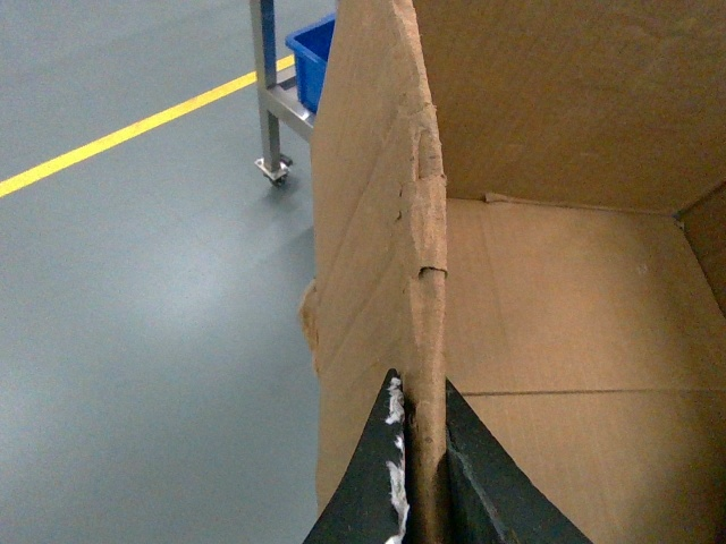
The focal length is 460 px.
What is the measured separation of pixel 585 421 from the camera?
29.1 centimetres

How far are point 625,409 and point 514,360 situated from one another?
8.2cm

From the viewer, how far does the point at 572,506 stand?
26.4 cm

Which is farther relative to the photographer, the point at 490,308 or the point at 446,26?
the point at 490,308

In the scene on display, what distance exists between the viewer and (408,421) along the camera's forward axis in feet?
0.26

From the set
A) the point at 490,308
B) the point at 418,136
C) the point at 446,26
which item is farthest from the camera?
the point at 490,308

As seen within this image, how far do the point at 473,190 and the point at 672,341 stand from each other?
0.18m

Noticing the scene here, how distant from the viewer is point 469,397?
0.922 ft

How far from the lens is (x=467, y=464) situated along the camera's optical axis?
6.8 cm

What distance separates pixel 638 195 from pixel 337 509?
1.253ft

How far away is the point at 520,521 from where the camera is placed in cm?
6.0

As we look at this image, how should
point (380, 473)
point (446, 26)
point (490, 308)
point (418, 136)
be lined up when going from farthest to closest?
point (490, 308)
point (446, 26)
point (418, 136)
point (380, 473)

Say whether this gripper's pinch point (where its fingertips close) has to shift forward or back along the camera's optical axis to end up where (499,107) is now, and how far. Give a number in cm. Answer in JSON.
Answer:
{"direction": "forward", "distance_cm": 16.5}

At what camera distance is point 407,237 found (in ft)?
0.31

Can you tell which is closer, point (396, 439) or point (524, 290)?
point (396, 439)

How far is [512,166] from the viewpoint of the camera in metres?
0.32

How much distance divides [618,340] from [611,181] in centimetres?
11.9

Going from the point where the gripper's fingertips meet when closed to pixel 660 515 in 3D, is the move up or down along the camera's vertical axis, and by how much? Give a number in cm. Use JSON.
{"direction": "down", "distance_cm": 11.8}

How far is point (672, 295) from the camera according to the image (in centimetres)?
35.2

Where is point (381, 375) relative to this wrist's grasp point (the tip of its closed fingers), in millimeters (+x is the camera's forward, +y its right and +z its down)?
(2, -7, -2)

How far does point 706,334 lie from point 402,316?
1.156 feet

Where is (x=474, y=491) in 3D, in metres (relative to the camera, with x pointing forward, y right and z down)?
(0.065, 0.014, 0.030)

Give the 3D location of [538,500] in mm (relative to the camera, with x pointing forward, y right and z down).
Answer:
(64, 23, 30)

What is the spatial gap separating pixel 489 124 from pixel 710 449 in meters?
0.26

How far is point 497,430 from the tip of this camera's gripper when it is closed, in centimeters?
19.3

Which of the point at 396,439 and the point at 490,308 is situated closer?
the point at 396,439

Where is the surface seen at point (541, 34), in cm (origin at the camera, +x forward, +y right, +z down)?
(22.6, 8.3, -12.4)
